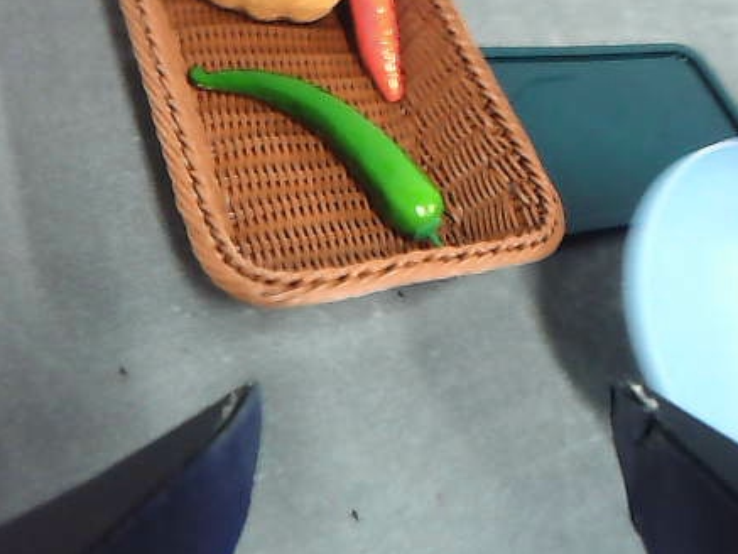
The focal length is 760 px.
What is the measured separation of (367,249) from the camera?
40.9 centimetres

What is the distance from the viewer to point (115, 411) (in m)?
0.345

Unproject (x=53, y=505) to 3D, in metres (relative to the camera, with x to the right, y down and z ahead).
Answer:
(-0.036, 0.026, 0.093)

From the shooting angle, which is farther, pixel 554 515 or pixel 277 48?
pixel 277 48

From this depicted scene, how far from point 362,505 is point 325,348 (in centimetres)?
7.8

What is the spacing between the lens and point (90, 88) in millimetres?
425

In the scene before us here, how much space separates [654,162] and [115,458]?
0.399 meters

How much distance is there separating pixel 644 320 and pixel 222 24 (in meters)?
0.296

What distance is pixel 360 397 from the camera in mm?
381

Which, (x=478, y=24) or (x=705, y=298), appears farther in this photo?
(x=478, y=24)

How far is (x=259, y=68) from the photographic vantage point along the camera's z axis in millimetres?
454

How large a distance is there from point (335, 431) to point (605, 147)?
0.291 m

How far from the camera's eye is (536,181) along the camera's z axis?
405 millimetres

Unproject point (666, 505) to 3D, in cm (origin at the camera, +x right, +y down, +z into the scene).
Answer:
(4.2, 3.2, 10.6)

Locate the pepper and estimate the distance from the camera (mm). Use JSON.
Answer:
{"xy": [330, 129], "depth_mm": 417}

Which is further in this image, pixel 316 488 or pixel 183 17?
pixel 183 17

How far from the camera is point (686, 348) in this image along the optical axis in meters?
0.394

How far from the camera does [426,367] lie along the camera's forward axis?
40.0 cm
